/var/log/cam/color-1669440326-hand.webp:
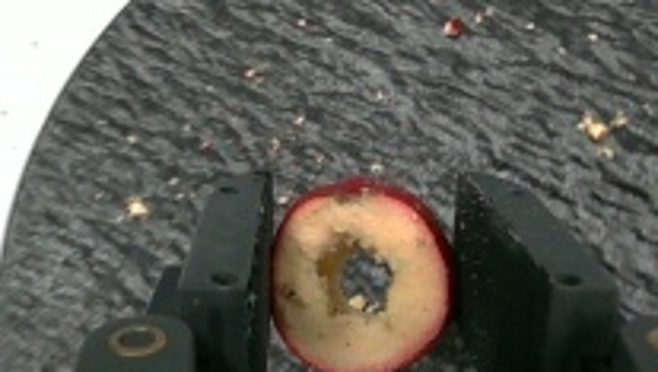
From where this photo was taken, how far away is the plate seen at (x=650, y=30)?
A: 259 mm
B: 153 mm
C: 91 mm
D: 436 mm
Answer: B
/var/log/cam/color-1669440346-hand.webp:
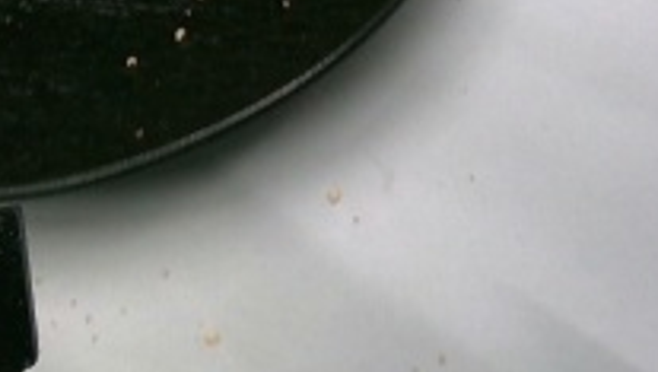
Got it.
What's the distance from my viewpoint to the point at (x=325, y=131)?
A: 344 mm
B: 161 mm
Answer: B
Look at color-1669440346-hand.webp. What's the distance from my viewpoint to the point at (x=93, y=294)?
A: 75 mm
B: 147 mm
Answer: B
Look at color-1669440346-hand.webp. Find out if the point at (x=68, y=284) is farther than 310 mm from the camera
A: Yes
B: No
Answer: B
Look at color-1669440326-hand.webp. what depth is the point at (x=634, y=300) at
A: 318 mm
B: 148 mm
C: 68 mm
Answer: B
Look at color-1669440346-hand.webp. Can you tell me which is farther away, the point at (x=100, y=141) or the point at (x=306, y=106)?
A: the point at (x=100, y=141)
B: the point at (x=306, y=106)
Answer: B
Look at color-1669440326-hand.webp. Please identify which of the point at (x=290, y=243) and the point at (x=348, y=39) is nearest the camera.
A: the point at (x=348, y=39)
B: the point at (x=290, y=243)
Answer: B
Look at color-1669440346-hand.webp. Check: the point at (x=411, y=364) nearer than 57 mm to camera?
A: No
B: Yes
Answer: A
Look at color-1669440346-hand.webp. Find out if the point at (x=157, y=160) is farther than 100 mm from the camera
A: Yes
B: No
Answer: A
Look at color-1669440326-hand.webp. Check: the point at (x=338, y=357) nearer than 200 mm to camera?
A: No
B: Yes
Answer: B
